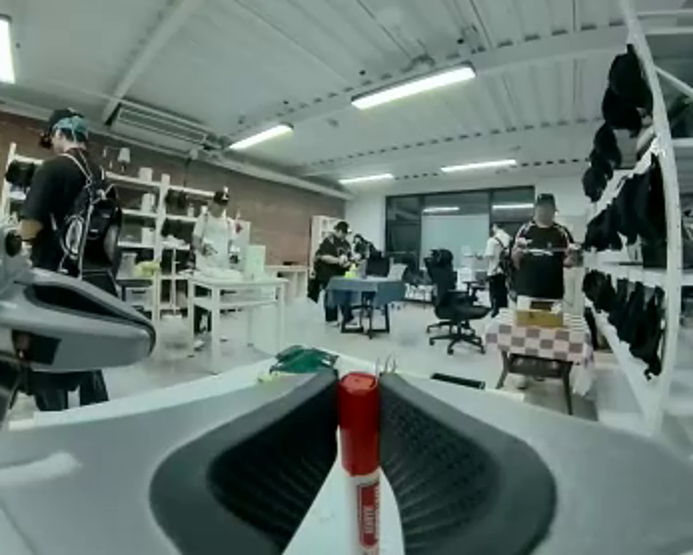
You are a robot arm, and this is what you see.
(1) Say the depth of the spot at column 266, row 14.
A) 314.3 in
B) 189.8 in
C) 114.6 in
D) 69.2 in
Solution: D
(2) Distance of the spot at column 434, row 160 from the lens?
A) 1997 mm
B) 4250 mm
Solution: B
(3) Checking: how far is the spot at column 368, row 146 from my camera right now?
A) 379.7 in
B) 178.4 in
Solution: B
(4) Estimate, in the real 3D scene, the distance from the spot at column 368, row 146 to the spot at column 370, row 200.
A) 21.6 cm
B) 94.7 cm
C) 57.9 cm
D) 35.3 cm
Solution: B
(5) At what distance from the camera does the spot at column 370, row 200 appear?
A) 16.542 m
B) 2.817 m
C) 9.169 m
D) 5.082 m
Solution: D
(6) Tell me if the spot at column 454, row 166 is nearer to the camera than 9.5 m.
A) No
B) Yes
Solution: B
